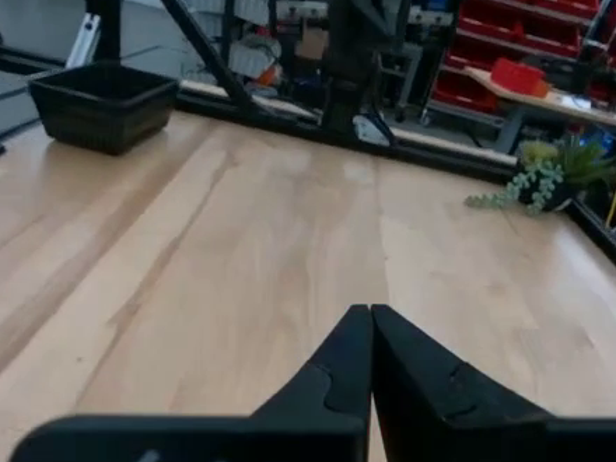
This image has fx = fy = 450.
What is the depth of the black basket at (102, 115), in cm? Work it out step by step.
Actual size ≈ 15.4 cm
Edge pixels: (29, 86), (166, 123)
Size in the image = √((166 - 29)² + (123 - 86)²) = 142 px
Distance from the camera = focal length × actual size / size in the image = 450 × 15.4 / 142 = 48.8 cm
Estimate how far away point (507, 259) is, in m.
0.500
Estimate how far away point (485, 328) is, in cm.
38.0
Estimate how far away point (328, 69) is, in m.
0.662
